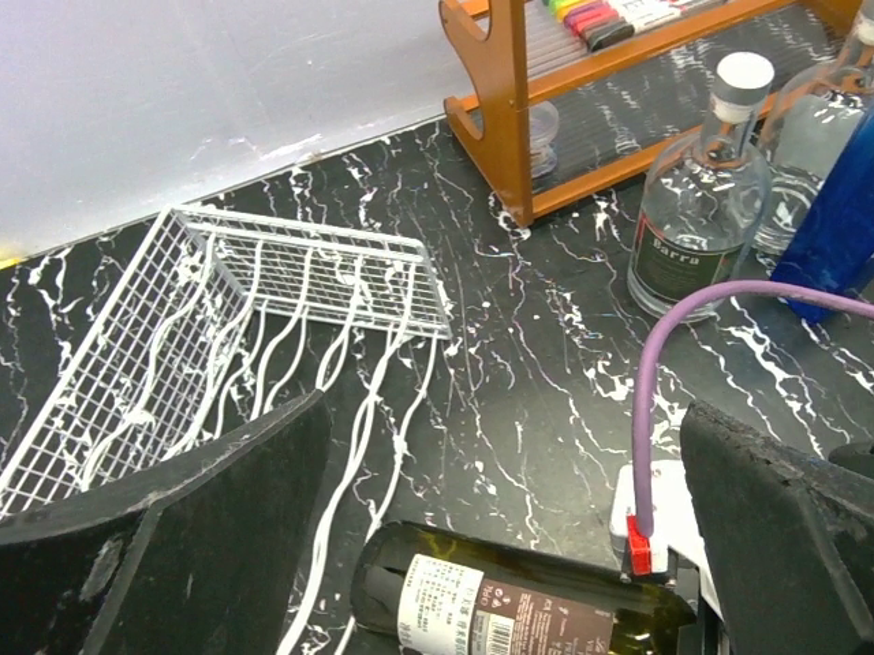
How far forward along the tool axis does the rack at <495, 27> sit relative to the gripper's fingertips? Give it in millimeters.
355
pointing line of jaws within 30 mm of the rack at <495, 27>
Yes or no?
no
